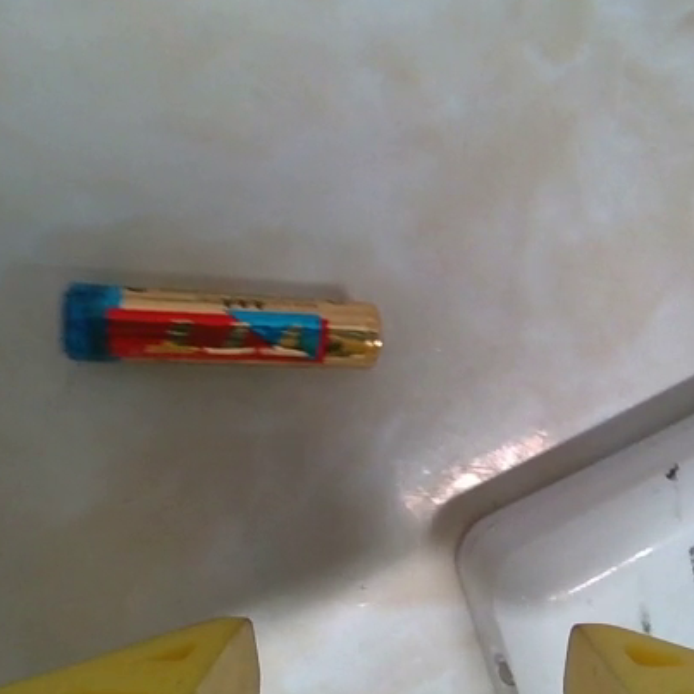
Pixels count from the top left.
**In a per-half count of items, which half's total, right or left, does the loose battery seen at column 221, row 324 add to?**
Left

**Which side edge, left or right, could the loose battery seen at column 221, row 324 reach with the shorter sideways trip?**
Left

